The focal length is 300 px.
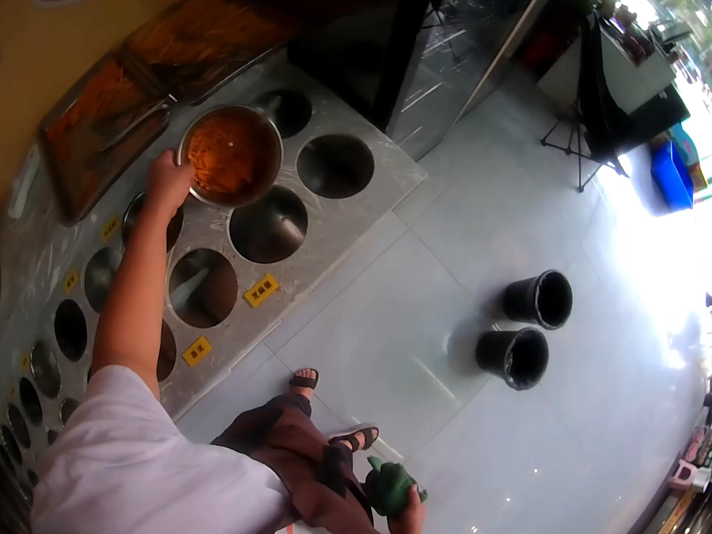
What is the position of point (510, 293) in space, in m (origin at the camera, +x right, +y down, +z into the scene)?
(0.725, 0.124, 1.285)

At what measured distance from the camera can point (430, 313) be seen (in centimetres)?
128.9

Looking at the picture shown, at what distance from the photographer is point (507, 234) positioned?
1.378m

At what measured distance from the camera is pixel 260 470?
0.680ft

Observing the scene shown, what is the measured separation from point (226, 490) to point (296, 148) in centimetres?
56.0

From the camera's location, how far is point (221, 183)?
462 mm

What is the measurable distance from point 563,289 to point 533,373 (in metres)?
0.381

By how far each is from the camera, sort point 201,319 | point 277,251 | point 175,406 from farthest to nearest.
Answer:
point 277,251 → point 201,319 → point 175,406

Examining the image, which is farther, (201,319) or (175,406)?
(201,319)

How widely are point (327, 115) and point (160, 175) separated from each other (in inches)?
14.44

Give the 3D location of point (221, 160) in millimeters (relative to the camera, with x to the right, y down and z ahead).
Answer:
(-220, -177, 444)

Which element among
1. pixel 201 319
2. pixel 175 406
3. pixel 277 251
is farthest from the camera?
pixel 277 251

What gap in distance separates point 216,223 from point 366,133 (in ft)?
1.117

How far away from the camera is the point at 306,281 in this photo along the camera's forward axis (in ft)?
1.687

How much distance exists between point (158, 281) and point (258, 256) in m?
0.440

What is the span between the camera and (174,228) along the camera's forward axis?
0.504m

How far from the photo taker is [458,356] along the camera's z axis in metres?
1.295

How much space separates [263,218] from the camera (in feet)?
2.440

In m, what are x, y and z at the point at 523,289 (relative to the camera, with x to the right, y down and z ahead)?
(0.751, 0.100, 1.200)

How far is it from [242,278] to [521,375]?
3.649ft

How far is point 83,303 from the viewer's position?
1.422 feet

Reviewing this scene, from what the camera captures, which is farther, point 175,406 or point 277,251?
point 277,251
